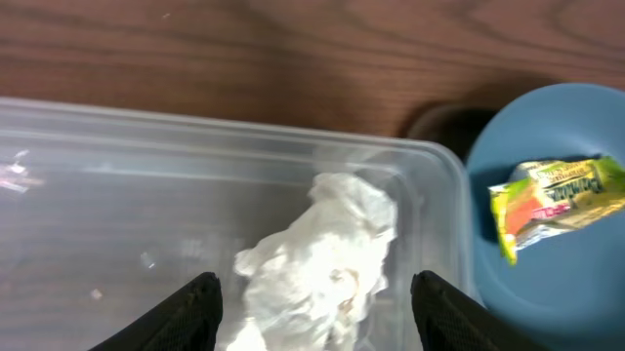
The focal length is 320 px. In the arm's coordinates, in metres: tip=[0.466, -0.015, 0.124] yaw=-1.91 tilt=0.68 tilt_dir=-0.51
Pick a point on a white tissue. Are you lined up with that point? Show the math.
White tissue: pixel (311, 267)
Going straight down, the gripper lands at: (293, 270)
Gap right in the image ≈ 0.009 m
Gap up in the image ≈ 0.001 m
Image right, in the arm's axes = (cos(yaw), sin(yaw)) = (cos(-1.91), sin(-1.91)) = (-0.333, -0.943)
Image up, in the arm's axes = (-sin(yaw), cos(yaw)) = (0.943, -0.333)
Move = gap right × image right + gap up × image up = 0.009 × (-0.333, -0.943) + 0.001 × (0.943, -0.333) = (-0.002, -0.009) m
Goal = tip + move = (0.466, -0.015) + (-0.002, -0.009) = (0.464, -0.024) m
Length of the move = √((-0.002)² + (-0.009)²) = 0.009 m
Lined up (within 0.02 m)? 0.009 < 0.02, so yes
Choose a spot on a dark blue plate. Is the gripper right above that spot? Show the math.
Dark blue plate: pixel (557, 295)
Going straight down, the gripper lands at: (293, 270)
Gap right in the image ≈ 0.205 m
Gap up in the image ≈ -0.023 m
Image right, in the arm's axes = (cos(yaw), sin(yaw)) = (cos(-1.91), sin(-1.91)) = (-0.333, -0.943)
Image up, in the arm's axes = (-sin(yaw), cos(yaw)) = (0.943, -0.333)
Move = gap right × image right + gap up × image up = 0.205 × (-0.333, -0.943) + (-0.023) × (0.943, -0.333) = (-0.090, -0.186) m
Goal = tip + move = (0.466, -0.015) + (-0.090, -0.186) = (0.376, -0.201) m
Length of the move = √((-0.090)² + (-0.186)²) = 0.207 m
Lined up (within 0.02 m)? 0.207 ≥ 0.02, so no
